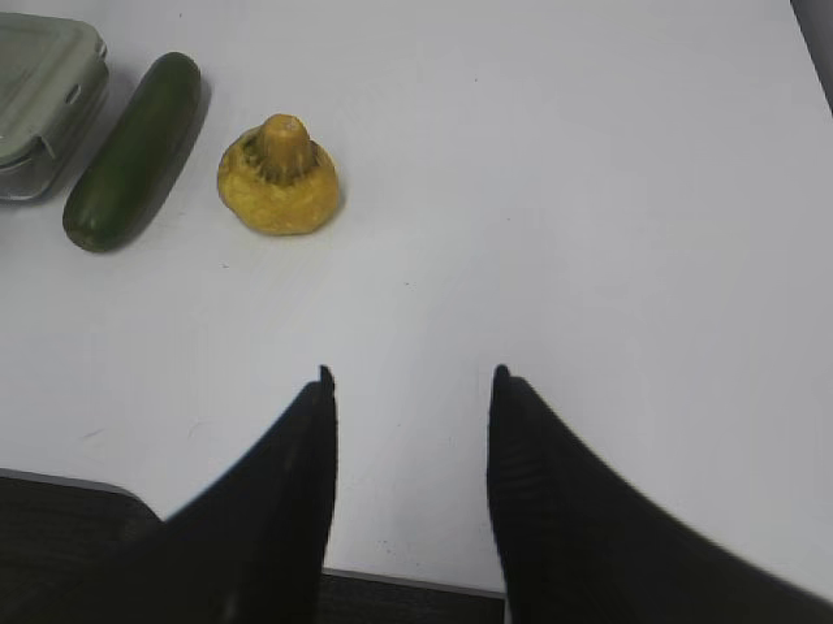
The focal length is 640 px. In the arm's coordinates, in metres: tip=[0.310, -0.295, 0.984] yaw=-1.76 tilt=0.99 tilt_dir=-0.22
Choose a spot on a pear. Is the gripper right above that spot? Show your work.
Pear: pixel (280, 177)
Going straight down, the gripper lands at: (382, 589)
Error right in the picture ≈ -0.064 m
Error up in the picture ≈ 0.213 m
Picture right, in the arm's axes = (cos(yaw), sin(yaw)) = (cos(-1.76), sin(-1.76)) = (-0.188, -0.982)
Picture up, in the arm's axes = (-sin(yaw), cos(yaw)) = (0.982, -0.188)
Move = error right × picture right + error up × picture up = -0.064 × (-0.188, -0.982) + 0.213 × (0.982, -0.188) = (0.221, 0.023) m
New position = tip + move = (0.310, -0.295) + (0.221, 0.023) = (0.531, -0.272) m
Distance to move = √(0.221² + 0.023²) = 0.222 m
Lined up (within 0.02 m)? 0.222 ≥ 0.02, so no
